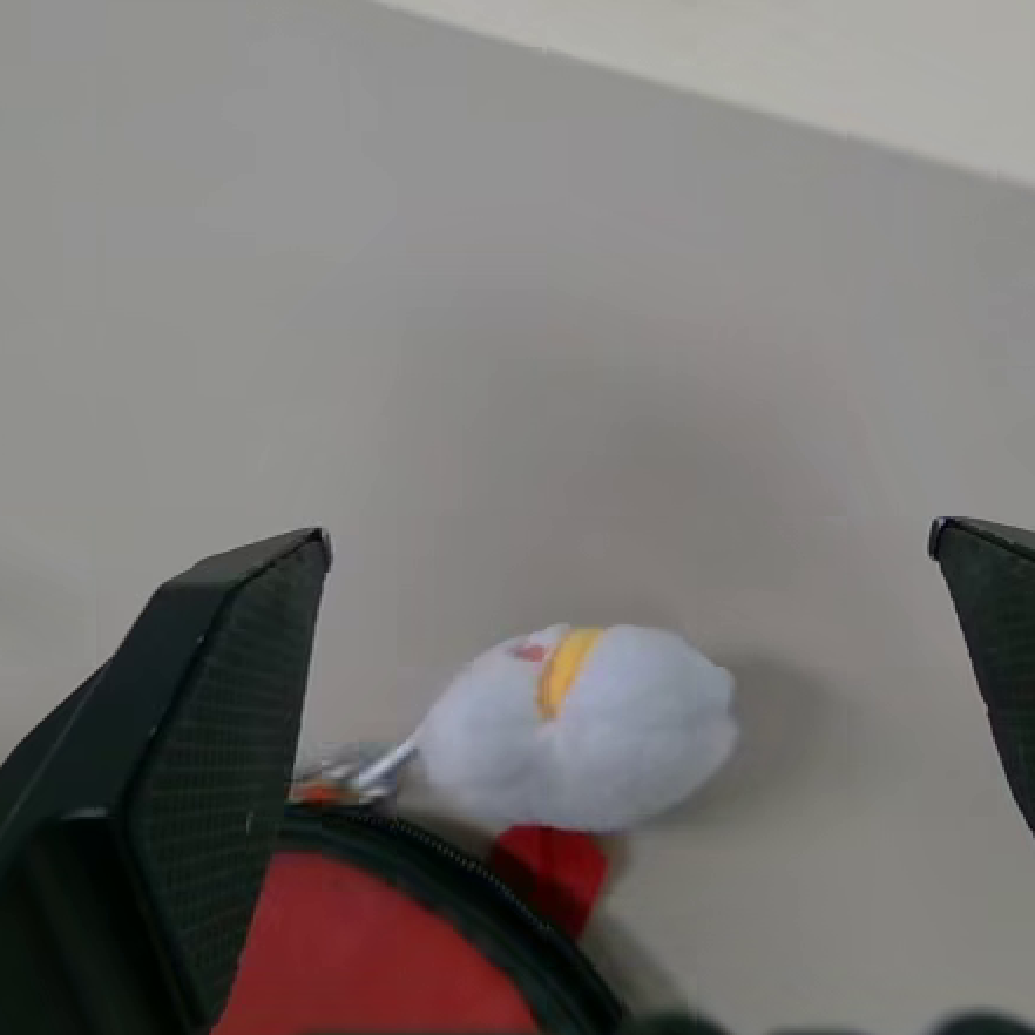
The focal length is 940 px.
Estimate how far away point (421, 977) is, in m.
0.21
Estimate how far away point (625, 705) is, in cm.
21.1
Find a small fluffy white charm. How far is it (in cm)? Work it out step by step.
Location: (576, 726)
Edges: (424, 723), (736, 732)
Size in pixels = √((736 - 424)² + (732 - 723)²) = 312 px
Real size ≈ 7.5 cm
Distance from the camera = focal length × real size / size in pixels = 940 × 7.5 / 312 = 22.6 cm
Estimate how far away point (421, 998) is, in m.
0.21
